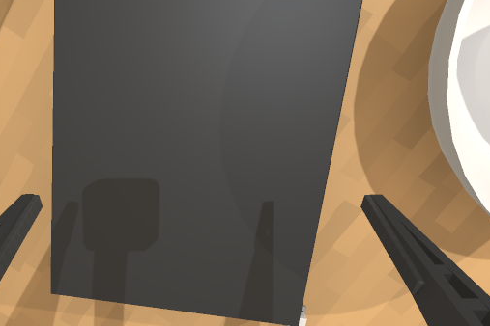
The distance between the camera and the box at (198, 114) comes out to 18.8 centimeters.
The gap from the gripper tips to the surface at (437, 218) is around 19.0 centimeters.
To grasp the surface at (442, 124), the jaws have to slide right.
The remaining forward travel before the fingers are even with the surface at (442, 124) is 5.4 centimeters.
